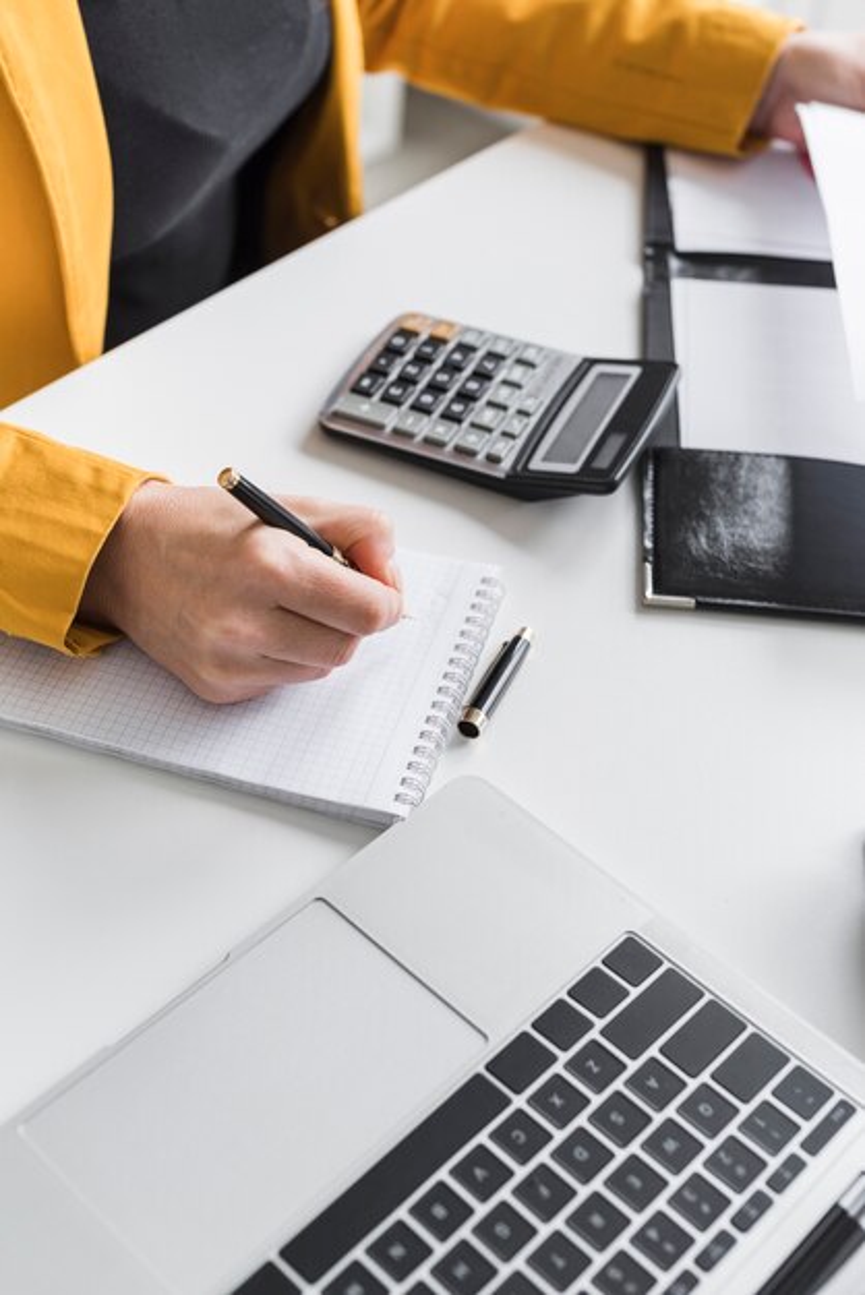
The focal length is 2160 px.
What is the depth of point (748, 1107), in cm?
73.2
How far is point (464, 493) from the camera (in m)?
0.959
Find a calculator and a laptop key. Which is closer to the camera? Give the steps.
Calculator: pixel (501, 408), depth ≈ 97.6 cm
Laptop key: pixel (394, 1178), depth ≈ 71.3 cm
Comparison: 71.3 < 97.6
Closer to the camera: laptop key
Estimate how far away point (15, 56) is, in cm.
93.4
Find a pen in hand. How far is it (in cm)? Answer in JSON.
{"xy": [278, 514], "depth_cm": 85.4}
